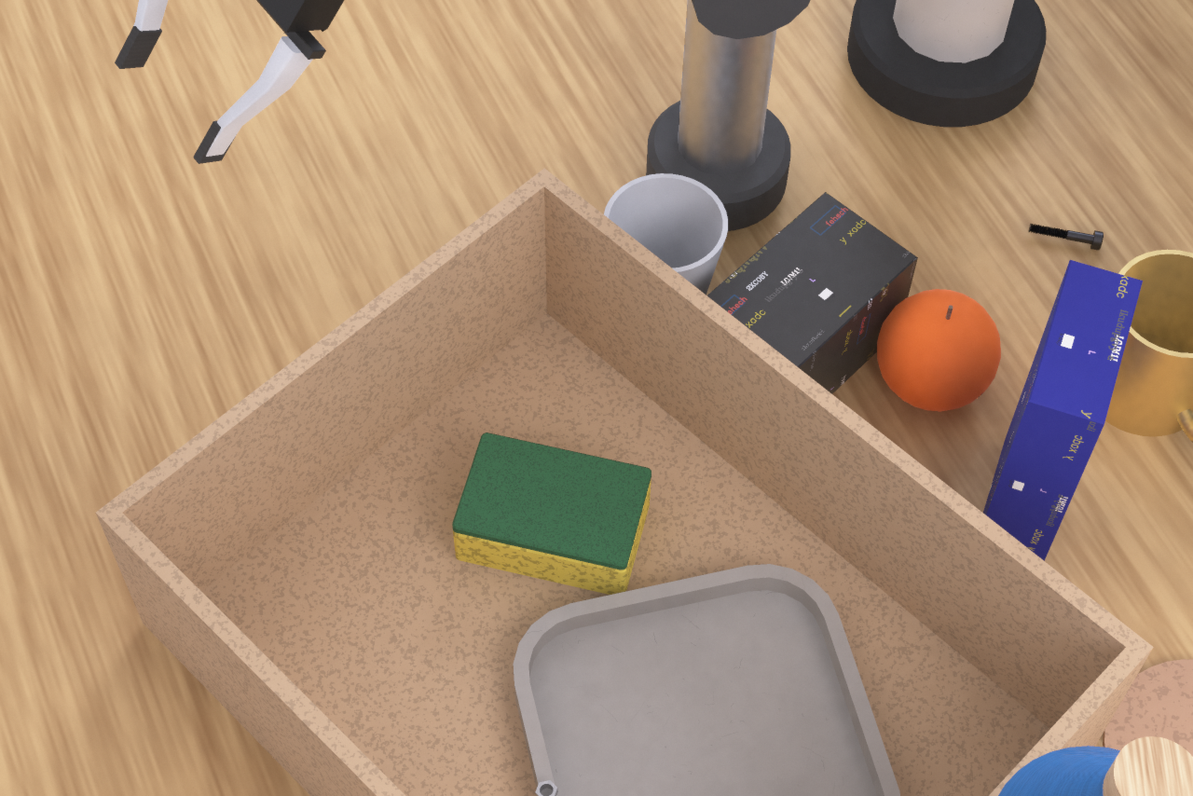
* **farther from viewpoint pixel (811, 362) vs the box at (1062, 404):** pixel (811, 362)
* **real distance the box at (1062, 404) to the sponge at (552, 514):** 27 centimeters
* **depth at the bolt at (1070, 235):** 115 centimeters
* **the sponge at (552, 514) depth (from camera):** 101 centimeters
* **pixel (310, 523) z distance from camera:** 105 centimeters
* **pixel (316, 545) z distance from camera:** 104 centimeters
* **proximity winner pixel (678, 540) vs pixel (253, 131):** pixel (678, 540)
